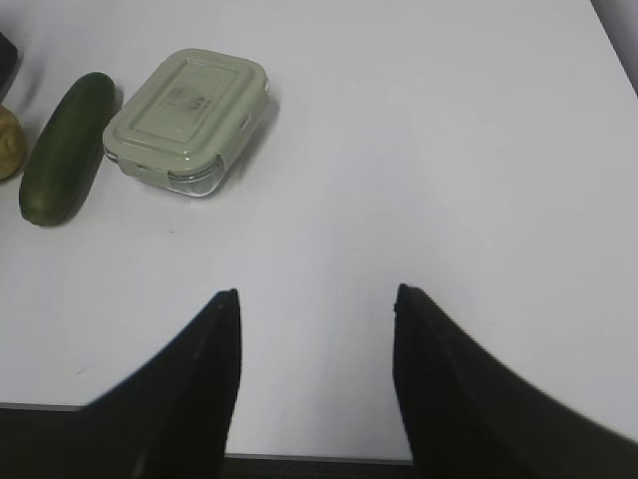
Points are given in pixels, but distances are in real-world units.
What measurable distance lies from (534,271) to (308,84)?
0.942 feet

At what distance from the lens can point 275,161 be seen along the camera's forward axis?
0.456 m

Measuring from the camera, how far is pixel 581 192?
1.405 ft

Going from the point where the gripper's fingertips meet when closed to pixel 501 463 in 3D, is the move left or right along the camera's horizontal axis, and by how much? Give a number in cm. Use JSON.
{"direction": "right", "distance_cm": 2.3}

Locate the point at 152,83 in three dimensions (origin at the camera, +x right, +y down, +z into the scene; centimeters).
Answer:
(-14.8, -12.0, 43.0)

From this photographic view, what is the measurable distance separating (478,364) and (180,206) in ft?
1.239

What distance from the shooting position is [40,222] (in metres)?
0.400

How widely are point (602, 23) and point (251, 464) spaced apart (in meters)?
0.608

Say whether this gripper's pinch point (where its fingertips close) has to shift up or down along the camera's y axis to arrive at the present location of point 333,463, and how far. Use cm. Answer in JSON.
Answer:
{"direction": "down", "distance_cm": 12.8}

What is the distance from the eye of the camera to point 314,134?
1.553 ft

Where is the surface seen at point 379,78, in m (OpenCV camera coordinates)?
(0.061, -0.150, 0.516)

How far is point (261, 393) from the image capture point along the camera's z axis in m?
0.338

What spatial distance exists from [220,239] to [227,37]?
0.271 metres

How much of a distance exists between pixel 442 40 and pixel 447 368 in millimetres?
531

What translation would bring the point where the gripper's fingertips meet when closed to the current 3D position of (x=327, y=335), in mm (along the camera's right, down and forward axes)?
(6, 59, 239)

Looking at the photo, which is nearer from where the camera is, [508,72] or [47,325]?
[47,325]

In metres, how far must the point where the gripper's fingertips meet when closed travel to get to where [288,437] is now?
0.233

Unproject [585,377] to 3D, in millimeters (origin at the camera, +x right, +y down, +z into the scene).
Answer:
(182, 108, 340)

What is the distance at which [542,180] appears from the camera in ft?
1.433

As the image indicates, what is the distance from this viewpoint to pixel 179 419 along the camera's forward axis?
7.1 centimetres

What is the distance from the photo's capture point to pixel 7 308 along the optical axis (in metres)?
0.377

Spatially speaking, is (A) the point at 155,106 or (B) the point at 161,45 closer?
(A) the point at 155,106

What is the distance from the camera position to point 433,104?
493 millimetres

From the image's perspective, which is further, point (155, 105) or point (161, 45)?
point (161, 45)

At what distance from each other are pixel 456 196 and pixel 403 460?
0.219m
